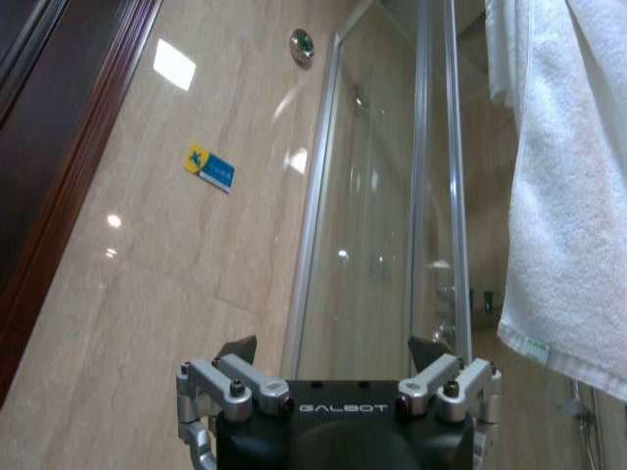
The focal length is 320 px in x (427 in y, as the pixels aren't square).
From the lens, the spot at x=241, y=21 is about 97 cm away.
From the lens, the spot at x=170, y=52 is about 82 cm away.
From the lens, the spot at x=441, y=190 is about 62 cm away.
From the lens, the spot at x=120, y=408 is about 62 cm away.
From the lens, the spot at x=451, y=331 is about 53 cm away.
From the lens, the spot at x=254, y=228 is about 86 cm away.
